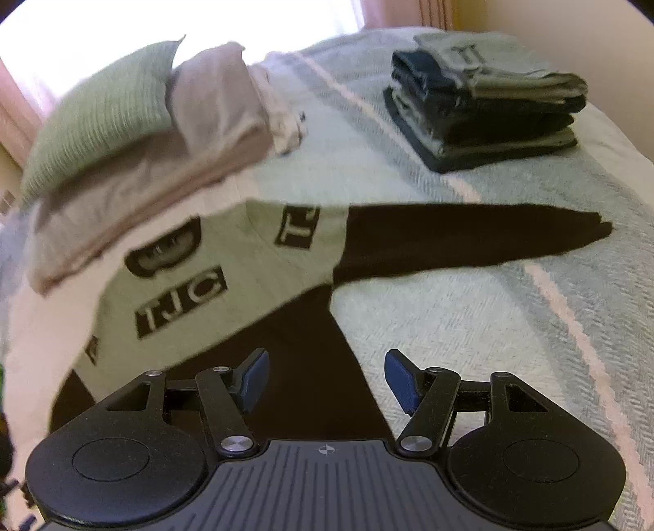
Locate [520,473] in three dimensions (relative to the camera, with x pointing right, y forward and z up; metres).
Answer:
(0.040, 0.042, -0.038)

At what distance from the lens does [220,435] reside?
61 mm

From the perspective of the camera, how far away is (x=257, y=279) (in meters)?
0.404

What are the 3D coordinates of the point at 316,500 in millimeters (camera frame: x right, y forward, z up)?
(0, 43, -38)

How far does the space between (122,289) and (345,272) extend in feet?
1.263

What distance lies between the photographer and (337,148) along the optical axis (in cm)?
50.6

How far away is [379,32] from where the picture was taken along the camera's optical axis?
76.5cm

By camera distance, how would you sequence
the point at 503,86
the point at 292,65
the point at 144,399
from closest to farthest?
the point at 144,399 < the point at 503,86 < the point at 292,65

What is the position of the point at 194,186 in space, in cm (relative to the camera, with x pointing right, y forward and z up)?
(-23.5, 53.9, 18.2)

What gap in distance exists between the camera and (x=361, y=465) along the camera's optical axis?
2.05 inches

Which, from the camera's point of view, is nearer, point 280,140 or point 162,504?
point 162,504

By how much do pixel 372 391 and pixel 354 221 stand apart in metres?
0.228

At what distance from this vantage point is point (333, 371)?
1.026 ft

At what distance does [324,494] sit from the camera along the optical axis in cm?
4.4

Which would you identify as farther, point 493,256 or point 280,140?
point 280,140

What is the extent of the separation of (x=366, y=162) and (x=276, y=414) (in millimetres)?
395

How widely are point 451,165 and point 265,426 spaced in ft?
1.426

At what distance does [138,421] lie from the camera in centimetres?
6.0

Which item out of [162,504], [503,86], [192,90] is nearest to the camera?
[162,504]

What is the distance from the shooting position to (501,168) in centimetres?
39.6

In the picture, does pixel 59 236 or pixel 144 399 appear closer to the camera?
pixel 144 399

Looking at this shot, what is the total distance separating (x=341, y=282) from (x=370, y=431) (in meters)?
0.176

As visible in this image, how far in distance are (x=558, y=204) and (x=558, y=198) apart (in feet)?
0.049
